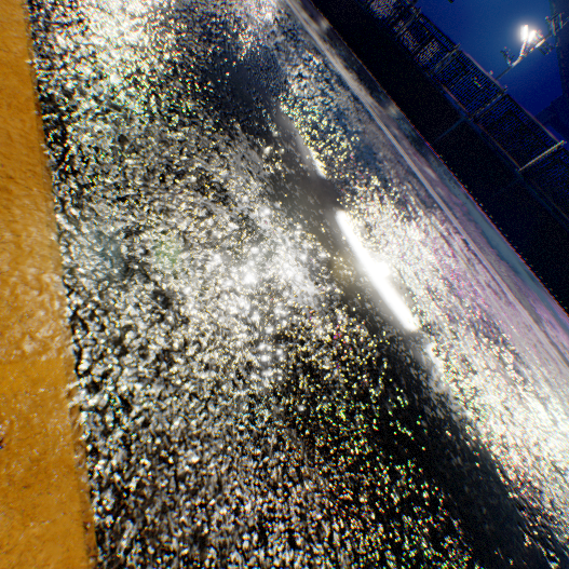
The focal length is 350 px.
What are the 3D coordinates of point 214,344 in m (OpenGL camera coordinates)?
(-0.19, -0.16, -0.94)

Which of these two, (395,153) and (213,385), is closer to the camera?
(213,385)

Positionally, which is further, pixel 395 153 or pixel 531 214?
pixel 531 214

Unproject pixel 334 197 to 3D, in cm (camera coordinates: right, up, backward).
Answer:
(32, 59, -230)

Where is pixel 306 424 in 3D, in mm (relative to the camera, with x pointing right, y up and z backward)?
(57, -397, -1027)

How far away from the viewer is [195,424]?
0.79 meters

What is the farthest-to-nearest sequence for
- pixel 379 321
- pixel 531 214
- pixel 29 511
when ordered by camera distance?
pixel 531 214 > pixel 379 321 > pixel 29 511

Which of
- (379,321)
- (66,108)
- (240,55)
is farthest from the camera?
(240,55)

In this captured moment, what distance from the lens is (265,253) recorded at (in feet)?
4.44

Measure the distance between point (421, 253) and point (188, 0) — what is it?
2.79m

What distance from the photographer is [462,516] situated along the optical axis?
1336 millimetres

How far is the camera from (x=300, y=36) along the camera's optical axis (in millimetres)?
5902

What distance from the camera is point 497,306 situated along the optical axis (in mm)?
4033

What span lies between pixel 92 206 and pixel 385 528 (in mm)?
1203

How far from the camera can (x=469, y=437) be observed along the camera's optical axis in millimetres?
1721

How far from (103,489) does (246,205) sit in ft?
3.63

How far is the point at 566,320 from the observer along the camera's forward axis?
916 centimetres

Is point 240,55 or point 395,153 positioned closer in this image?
point 240,55

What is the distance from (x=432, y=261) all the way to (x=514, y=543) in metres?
2.10

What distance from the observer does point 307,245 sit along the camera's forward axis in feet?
5.38

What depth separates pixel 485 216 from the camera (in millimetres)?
11117

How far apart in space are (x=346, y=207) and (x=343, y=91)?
14.0ft

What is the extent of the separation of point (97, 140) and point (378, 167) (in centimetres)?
342
